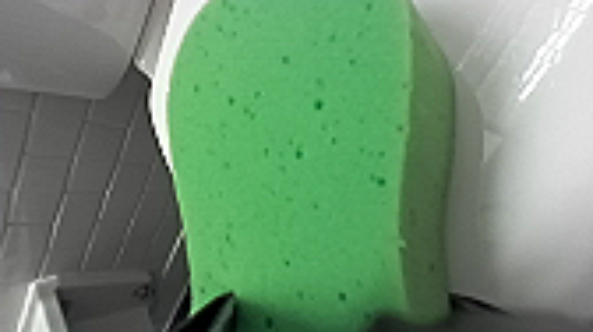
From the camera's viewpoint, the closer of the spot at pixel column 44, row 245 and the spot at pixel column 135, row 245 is the spot at pixel column 44, row 245.
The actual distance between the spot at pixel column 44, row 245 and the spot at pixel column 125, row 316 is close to 13.1 in.
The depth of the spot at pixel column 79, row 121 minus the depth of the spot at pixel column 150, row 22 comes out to 11.2 in.
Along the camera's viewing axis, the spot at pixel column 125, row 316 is 34.2 in out.
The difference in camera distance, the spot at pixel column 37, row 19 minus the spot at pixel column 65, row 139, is -12.8 in.
